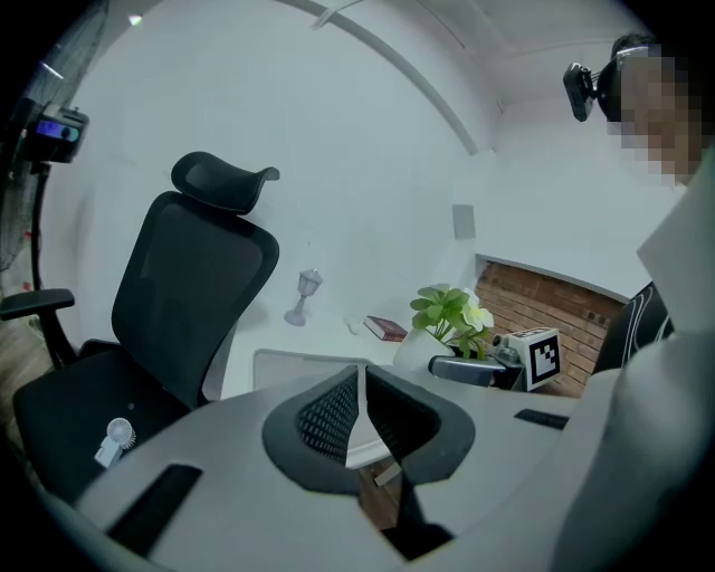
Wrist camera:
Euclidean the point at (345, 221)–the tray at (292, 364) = 0.555 m.
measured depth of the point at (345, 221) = 0.662 m.
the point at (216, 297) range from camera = 0.304 m.
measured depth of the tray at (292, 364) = 0.305 m.
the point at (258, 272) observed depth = 0.333 m.
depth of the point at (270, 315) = 0.490 m.
